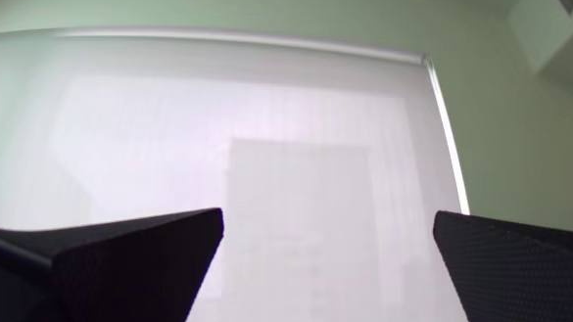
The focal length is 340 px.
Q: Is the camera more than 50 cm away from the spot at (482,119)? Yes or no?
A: Yes.
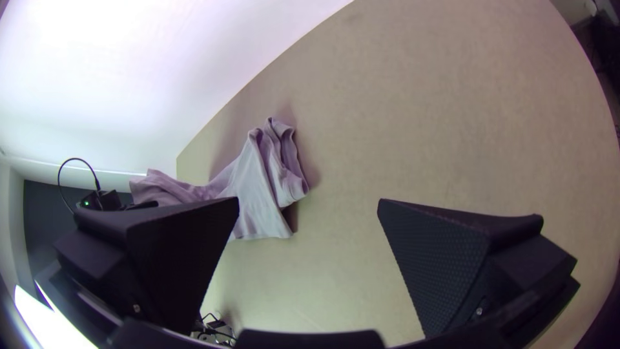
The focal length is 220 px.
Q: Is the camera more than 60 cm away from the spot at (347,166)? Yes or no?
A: No.
